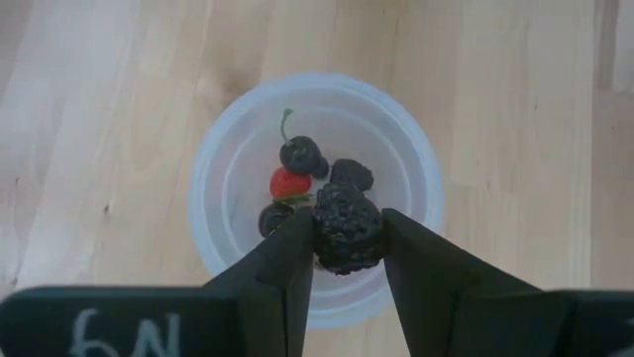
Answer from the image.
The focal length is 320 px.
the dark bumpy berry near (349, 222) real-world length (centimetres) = 2.8
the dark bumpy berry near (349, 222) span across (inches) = 0.8
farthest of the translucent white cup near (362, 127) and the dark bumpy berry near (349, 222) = translucent white cup
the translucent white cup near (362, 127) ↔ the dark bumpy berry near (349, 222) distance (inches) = 3.1
